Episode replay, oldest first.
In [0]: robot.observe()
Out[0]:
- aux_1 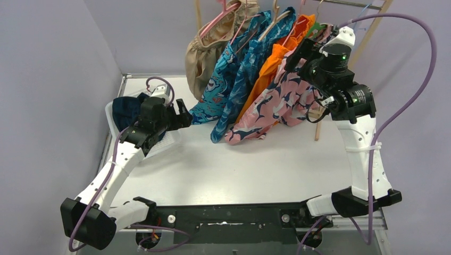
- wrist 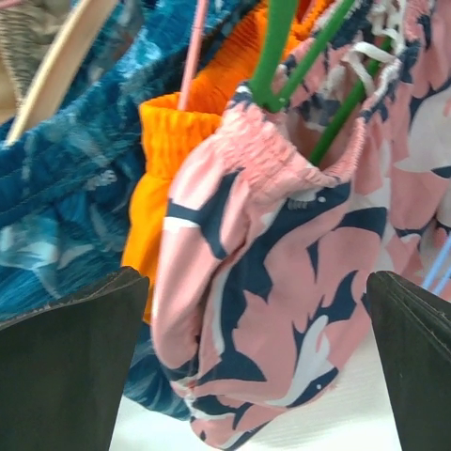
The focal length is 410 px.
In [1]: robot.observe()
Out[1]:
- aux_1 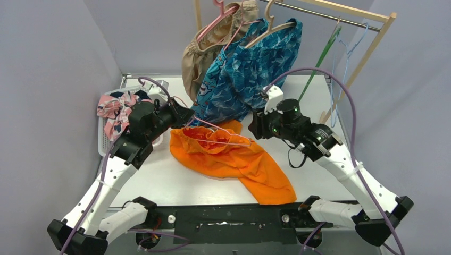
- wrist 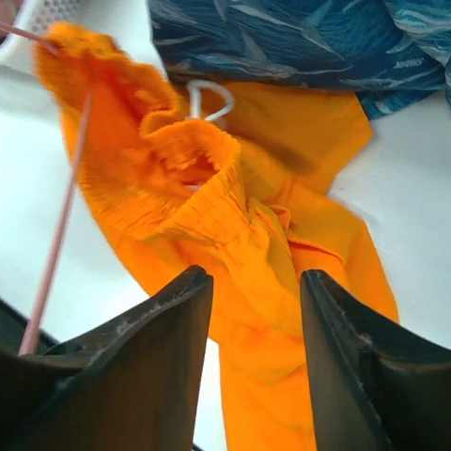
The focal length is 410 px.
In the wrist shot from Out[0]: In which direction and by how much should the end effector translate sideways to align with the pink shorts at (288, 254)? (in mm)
19 mm to the right
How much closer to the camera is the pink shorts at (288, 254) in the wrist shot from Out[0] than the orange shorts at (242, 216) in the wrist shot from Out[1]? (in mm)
61 mm
